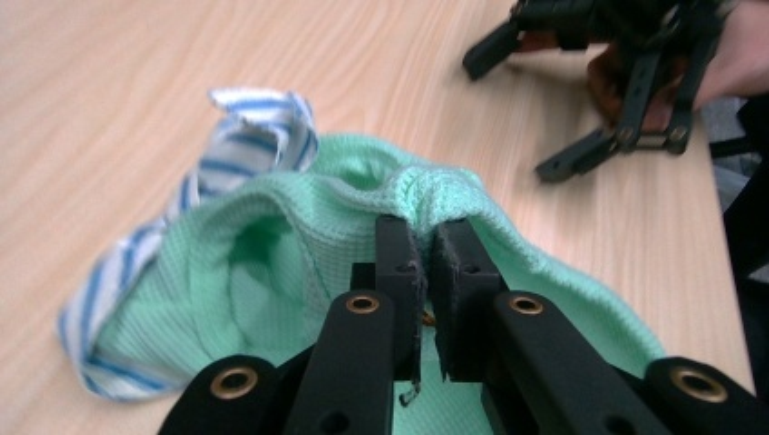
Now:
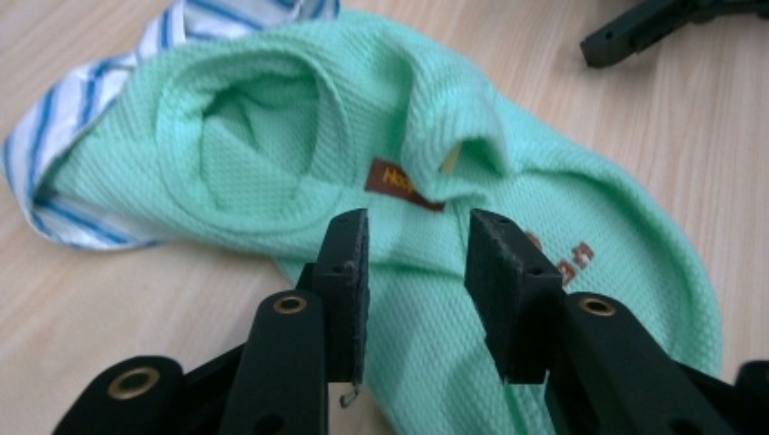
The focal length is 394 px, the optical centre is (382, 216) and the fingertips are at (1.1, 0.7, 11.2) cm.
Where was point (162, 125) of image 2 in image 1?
[194, 280]
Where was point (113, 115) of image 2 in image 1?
[151, 279]
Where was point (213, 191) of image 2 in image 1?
[242, 331]
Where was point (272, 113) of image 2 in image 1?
[285, 253]
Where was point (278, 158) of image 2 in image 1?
[295, 294]
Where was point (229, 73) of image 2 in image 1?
[235, 221]
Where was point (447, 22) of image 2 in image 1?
[424, 146]
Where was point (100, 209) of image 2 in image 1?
[141, 363]
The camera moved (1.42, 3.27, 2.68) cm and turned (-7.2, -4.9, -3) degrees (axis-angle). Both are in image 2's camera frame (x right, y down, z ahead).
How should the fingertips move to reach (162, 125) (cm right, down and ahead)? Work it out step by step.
Match in image 1: (194, 280)
Lens distortion: small
With the camera's turn undone = (194, 280) rotated by (7.2, 4.9, 3) degrees = (234, 220)
Parallax in y = 220 - 125 = 95 px
Pixels from centre = 220 - 216 = 4 px
Depth = (focal length * move down - pixels from centre * move ahead) / parallax = (394 * 3.27 - 4 * 2.68) / 95 = (1288.38 - 10.72) / 95 = 1277.66 / 95 = 13.4 cm
Right of the camera = (x - centre x) * depth / focal length = (162 - 382) * 13.4 / 394 = -7.5 cm
Down from the camera = (y - centre y) * depth / focal length = (125 - 216) * 13.4 / 394 = -3.1 cm
From the fingertips = (right, down, depth) - fingertips = (-7.5, -3.1, 13.4) - (1.1, 0.7, 11.2) = (-8.6, -3.8, 2.2) cm
Between the fingers? no
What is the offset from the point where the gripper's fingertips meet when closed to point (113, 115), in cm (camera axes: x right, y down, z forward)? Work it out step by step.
Match in image 1: (151, 279)
Lens distortion: small
With the camera's turn undone = (151, 279) rotated by (7.2, 4.9, 3) degrees = (195, 217)
Parallax in y = 217 - 115 = 102 px
Pixels from centre = 217 - 216 = 1 px
Depth = (focal length * move down - pixels from centre * move ahead) / parallax = (394 * 3.27 - 1 * 2.68) / 102 = (1288.38 - 2.68) / 102 = 1285.7 / 102 = 12.6 cm
Right of the camera = (x - centre x) * depth / focal length = (113 - 382) * 12.6 / 394 = -8.6 cm
Down from the camera = (y - centre y) * depth / focal length = (115 - 216) * 12.6 / 394 = -3.2 cm
From the fingertips = (right, down, depth) - fingertips = (-8.6, -3.2, 12.6) - (1.1, 0.7, 11.2) = (-9.7, -3.9, 1.4) cm
Between the fingers? no
